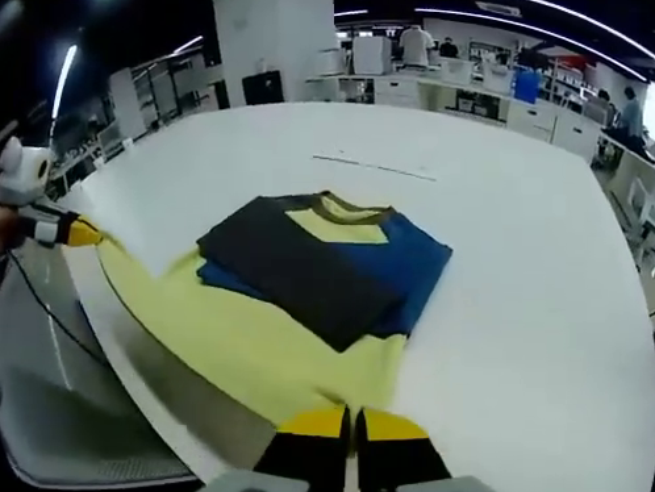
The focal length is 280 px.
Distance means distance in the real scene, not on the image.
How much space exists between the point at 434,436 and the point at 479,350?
0.326 ft

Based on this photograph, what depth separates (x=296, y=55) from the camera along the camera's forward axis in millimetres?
2433

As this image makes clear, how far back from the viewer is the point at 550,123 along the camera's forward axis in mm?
1462

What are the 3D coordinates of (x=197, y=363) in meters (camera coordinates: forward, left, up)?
(0.141, 0.078, -0.067)

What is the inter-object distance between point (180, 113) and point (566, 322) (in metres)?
6.507

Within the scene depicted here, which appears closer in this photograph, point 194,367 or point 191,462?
point 194,367

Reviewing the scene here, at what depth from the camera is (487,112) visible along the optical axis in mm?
3642

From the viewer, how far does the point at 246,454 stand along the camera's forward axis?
7.07 inches

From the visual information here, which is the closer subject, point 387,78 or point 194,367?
point 194,367

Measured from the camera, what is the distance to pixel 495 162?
0.567 metres

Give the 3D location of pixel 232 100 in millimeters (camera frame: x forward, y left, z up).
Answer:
(2926, 1176, 1800)

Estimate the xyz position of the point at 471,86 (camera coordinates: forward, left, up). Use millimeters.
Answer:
(1767, -1121, 1348)

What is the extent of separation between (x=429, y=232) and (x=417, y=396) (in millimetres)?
239

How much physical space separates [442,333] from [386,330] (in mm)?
59

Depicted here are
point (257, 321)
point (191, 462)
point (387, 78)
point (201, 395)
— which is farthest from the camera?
point (387, 78)

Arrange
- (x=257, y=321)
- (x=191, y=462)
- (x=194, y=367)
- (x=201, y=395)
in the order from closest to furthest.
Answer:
(x=194, y=367), (x=191, y=462), (x=201, y=395), (x=257, y=321)

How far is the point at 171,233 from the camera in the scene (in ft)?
1.506

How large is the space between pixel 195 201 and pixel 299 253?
32.2 centimetres

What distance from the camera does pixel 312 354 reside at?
0.253 m

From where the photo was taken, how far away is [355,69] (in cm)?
218.5

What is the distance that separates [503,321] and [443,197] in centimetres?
25.6

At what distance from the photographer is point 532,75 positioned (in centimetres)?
144.9

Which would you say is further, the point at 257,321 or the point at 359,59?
the point at 359,59
